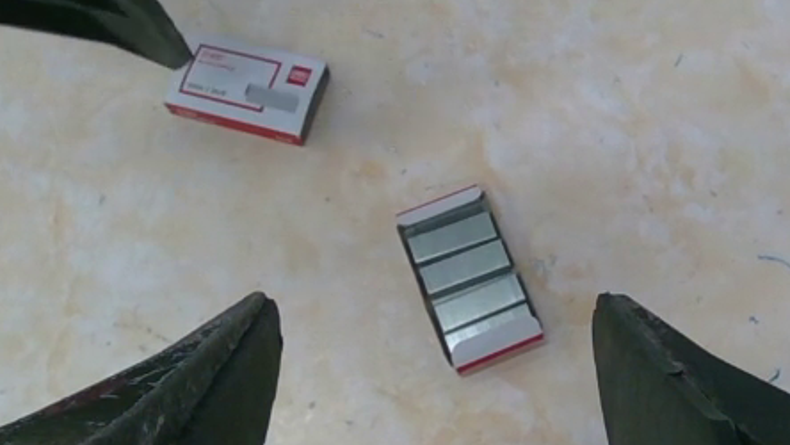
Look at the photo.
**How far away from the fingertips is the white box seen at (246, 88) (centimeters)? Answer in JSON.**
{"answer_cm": 23.7}

